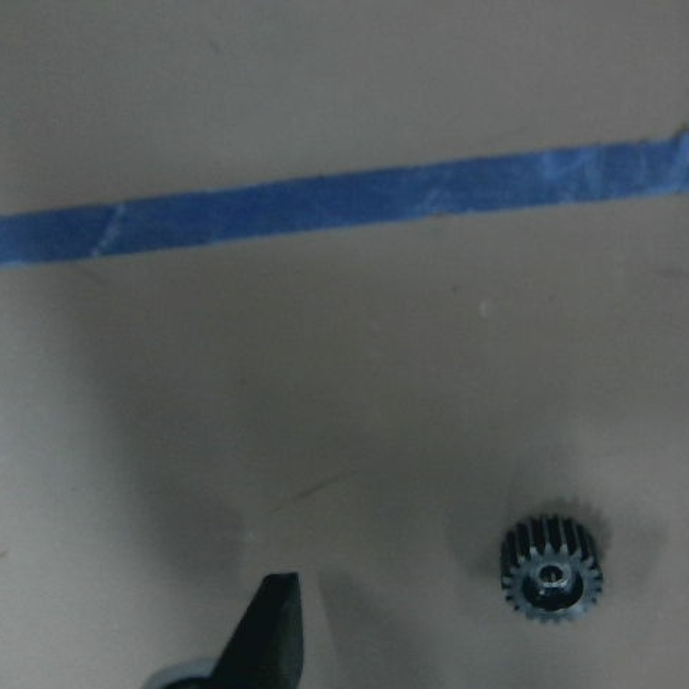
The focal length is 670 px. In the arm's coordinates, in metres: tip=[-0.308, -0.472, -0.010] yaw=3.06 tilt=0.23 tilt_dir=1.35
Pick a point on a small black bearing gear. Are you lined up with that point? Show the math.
Small black bearing gear: pixel (549, 559)
Where the gripper would land: (497, 585)
Error right in the image ~ 0.011 m
Error up in the image ~ 0.018 m
Image right, in the arm's axes = (cos(yaw), sin(yaw)) = (cos(3.06), sin(3.06)) = (-0.997, 0.082)
Image up, in the arm's axes = (-sin(yaw), cos(yaw)) = (-0.082, -0.997)
Move = error right * image right + error up * image up = 0.011 * (-0.997, 0.082) + 0.018 * (-0.082, -0.997) = (-0.012, -0.017) m
Target = tip + move = (-0.308, -0.472) + (-0.012, -0.017) = (-0.320, -0.489) m
Length of the move = sqrt((-0.012)**2 + (-0.017)**2) = 0.021 m
Lined up (within 0.02 m)? 0.021 >= 0.02, so no
